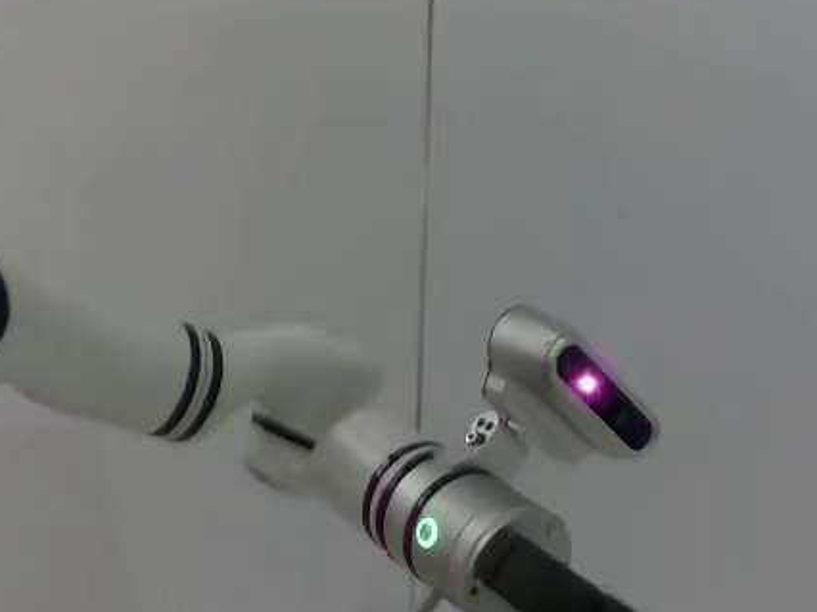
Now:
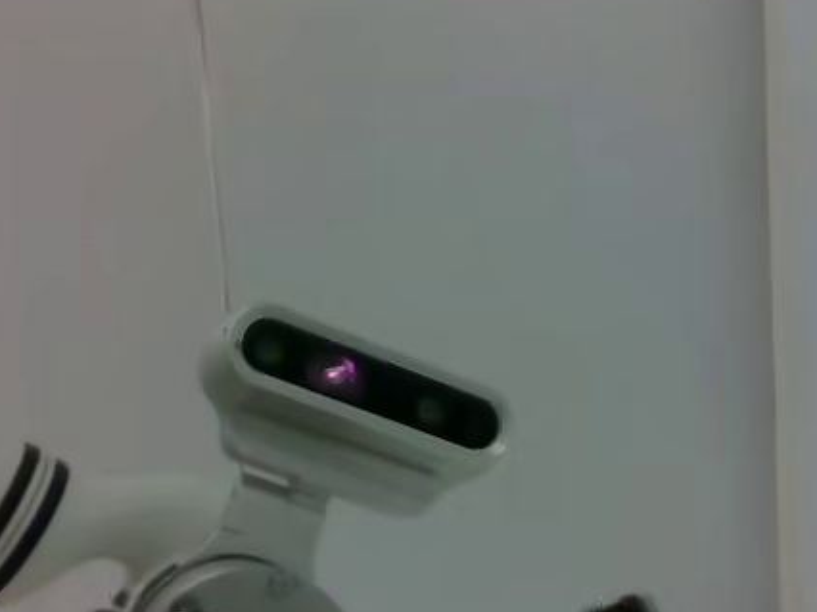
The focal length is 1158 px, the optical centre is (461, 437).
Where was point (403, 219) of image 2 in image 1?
[590, 257]
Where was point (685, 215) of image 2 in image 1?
out of view
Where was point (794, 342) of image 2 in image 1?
out of view
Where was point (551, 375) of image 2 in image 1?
[710, 414]
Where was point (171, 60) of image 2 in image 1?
[404, 98]
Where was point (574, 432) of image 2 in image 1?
[726, 471]
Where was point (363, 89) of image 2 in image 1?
[568, 137]
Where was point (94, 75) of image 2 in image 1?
[337, 105]
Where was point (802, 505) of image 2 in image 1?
out of view
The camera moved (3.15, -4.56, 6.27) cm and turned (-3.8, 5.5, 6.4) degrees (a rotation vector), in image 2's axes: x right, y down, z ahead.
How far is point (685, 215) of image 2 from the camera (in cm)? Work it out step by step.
In image 1: out of view, so can't triangulate
Estimated depth: about 79.0 cm
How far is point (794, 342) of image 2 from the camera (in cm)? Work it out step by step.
In image 1: out of view, so can't triangulate
Estimated depth: about 79.8 cm
